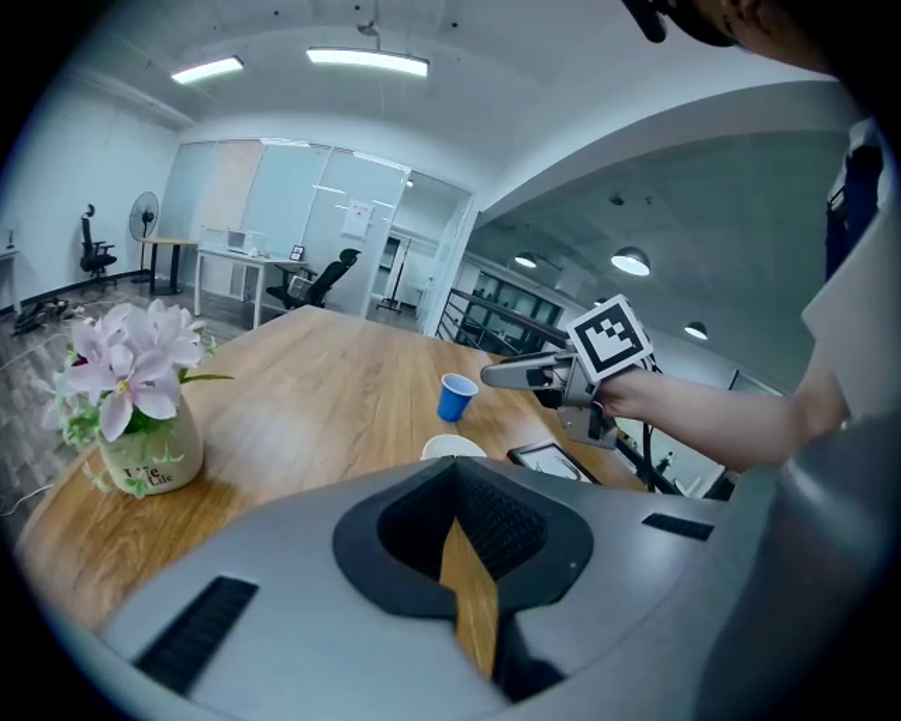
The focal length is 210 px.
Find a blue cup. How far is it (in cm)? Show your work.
Position in the image: (452, 406)
Endpoints: (454, 421), (461, 377)
Span in pixels = √((461 - 454)² + (421 - 377)²) = 45 px
Physical span ≈ 9.2 cm
Distance from the camera = focal length × physical span / span in pixels = 210 × 9.2 / 45 = 42.9 cm
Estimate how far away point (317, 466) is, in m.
0.227
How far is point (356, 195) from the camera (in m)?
2.302
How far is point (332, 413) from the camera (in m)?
0.323
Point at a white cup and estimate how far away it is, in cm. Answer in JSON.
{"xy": [445, 444], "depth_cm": 24.8}
